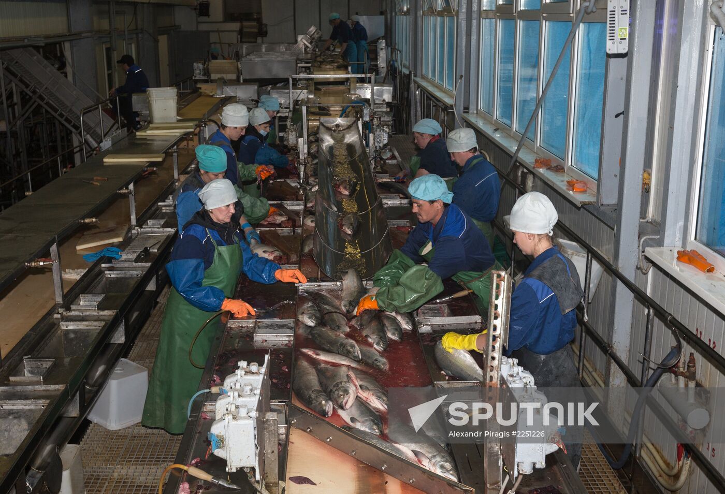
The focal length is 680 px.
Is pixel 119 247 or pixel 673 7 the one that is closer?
pixel 673 7

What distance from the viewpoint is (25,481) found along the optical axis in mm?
3010

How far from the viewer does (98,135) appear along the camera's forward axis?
10.6 metres

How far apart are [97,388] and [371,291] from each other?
65.2 inches

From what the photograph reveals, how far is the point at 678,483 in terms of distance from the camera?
11.3ft

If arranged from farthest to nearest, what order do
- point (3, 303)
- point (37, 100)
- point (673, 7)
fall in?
point (37, 100), point (3, 303), point (673, 7)

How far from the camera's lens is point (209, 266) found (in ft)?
12.9

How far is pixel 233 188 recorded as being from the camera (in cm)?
392

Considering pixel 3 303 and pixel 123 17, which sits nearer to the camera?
pixel 3 303

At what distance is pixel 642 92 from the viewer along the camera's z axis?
385cm

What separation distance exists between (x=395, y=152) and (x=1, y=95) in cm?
609

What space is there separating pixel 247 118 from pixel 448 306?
305cm

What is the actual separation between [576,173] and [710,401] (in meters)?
2.39

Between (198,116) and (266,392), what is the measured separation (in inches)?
212

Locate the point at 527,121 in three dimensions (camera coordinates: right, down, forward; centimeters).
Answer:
(167, -127, 688)

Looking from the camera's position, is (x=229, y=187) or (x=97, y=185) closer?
(x=229, y=187)

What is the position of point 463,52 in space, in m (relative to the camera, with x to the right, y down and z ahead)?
(1.34, -2.60, 9.05)

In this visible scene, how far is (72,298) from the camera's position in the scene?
4273 millimetres

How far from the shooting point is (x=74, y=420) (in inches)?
138

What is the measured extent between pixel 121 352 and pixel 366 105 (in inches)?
144

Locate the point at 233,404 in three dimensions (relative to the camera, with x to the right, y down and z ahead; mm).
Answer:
(-419, 514, 2215)

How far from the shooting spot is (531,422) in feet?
7.24

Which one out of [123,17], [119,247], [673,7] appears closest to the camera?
[673,7]
